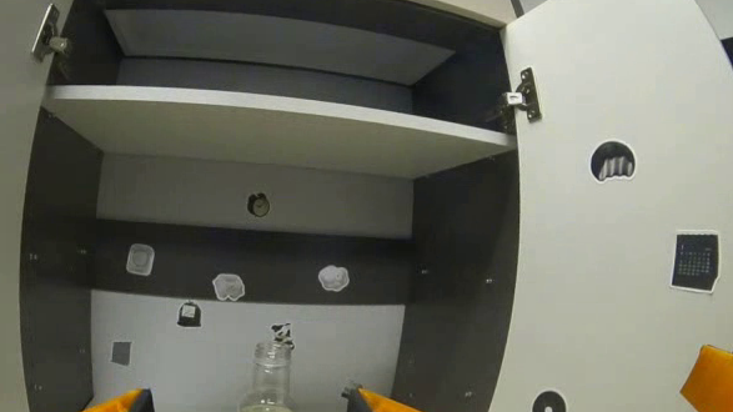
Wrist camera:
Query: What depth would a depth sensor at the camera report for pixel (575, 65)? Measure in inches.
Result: About 12.7 inches
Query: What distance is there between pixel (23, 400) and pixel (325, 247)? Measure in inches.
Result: About 17.6 inches
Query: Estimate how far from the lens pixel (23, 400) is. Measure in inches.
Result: About 7.8 inches
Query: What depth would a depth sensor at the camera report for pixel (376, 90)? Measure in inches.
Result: About 24.5 inches
